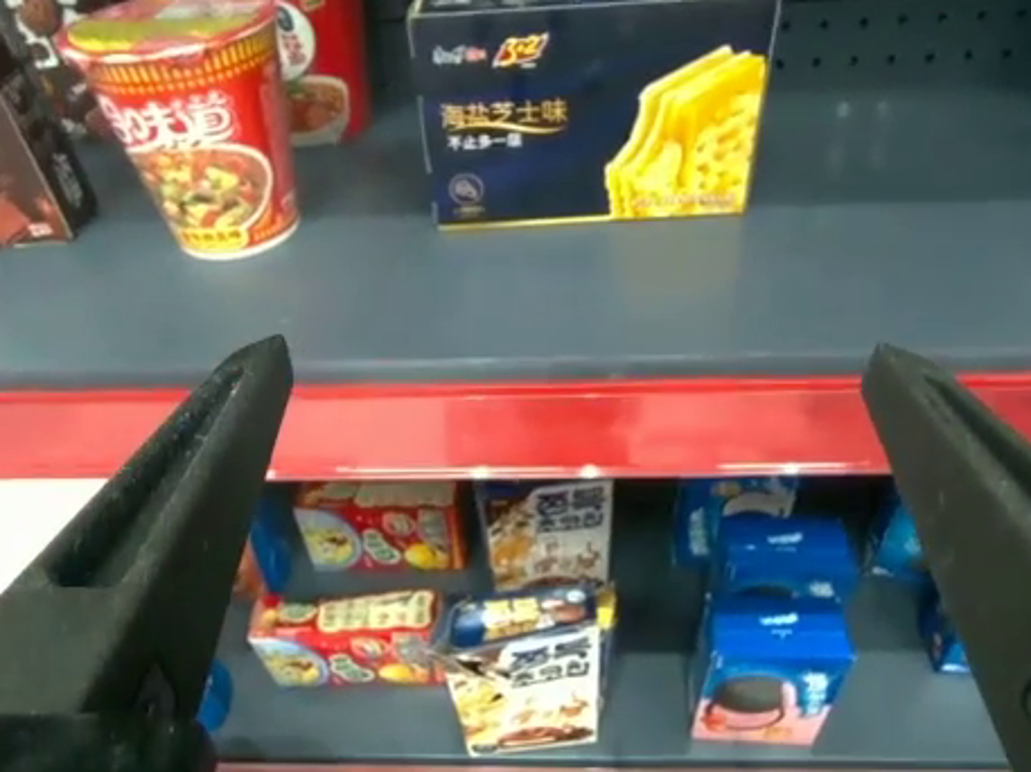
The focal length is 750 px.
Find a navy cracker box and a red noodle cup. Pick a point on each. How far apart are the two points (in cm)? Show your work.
Navy cracker box: pixel (592, 100), depth ≈ 32.0 cm
Red noodle cup: pixel (174, 55), depth ≈ 27.6 cm
Gap across the image ≈ 16.0 cm
Depth gap = 32.0 − 27.6 = 4.4 cm
Distance = √(gap across the image² + depth gap²) = √(16.0² + 4.4²) = 16.6 cm
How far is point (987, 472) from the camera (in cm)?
9.3
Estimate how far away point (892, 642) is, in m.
0.603
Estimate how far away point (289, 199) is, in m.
0.350
